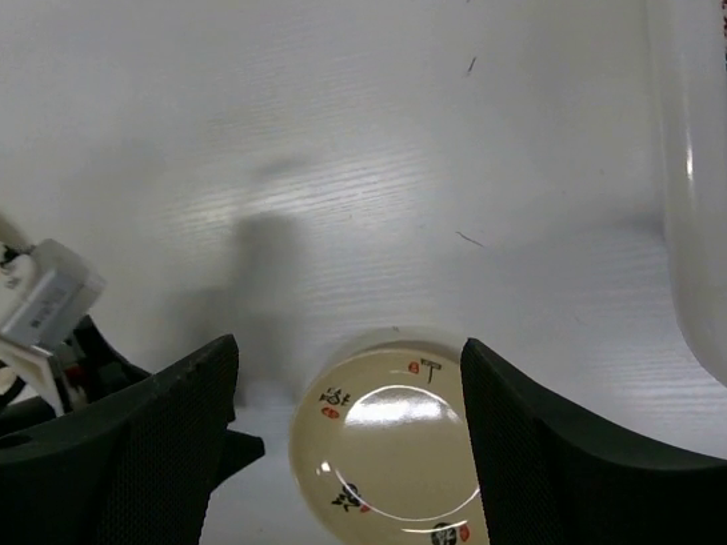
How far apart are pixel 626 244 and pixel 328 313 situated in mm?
180

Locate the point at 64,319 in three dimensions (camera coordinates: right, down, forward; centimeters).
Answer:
(-12.6, 2.0, 22.0)

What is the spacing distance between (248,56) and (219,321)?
172mm

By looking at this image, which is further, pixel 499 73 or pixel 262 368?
pixel 262 368

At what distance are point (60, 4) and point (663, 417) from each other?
0.459 m

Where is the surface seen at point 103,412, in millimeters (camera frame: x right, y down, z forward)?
(-46, 25, 92)

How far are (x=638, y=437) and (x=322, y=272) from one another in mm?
265

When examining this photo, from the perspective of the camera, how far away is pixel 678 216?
0.564ft

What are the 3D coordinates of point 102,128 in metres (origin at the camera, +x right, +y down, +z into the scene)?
(-0.177, -0.098, 0.355)

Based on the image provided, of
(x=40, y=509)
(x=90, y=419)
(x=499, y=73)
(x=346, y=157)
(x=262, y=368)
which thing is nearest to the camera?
(x=40, y=509)

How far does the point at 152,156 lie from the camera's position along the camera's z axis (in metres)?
0.349

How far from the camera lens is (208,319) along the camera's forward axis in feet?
1.183

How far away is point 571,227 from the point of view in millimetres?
293

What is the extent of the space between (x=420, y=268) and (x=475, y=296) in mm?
37

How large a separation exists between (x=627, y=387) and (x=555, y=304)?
0.064 meters

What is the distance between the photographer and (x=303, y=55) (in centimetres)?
31.3

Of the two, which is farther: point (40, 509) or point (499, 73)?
point (499, 73)

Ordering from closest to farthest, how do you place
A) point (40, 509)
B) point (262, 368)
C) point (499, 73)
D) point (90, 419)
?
1. point (40, 509)
2. point (90, 419)
3. point (499, 73)
4. point (262, 368)

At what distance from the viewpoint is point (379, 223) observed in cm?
31.9

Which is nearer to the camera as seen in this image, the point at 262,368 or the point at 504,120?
the point at 504,120

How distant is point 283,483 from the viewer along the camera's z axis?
36.9 cm

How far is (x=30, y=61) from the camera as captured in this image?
0.361 meters

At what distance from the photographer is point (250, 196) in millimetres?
337
